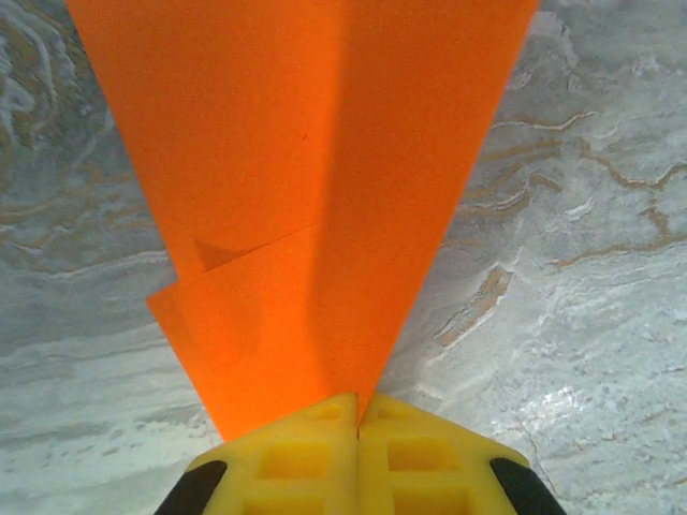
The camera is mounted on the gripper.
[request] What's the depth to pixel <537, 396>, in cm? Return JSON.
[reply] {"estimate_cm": 10.1}
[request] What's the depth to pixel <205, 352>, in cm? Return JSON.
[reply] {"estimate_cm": 9.6}
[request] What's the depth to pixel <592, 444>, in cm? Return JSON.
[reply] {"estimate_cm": 10.1}
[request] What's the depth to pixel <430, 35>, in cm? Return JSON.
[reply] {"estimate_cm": 10.0}
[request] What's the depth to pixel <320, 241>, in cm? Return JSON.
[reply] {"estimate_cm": 9.7}
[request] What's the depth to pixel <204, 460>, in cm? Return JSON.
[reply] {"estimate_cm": 6.4}
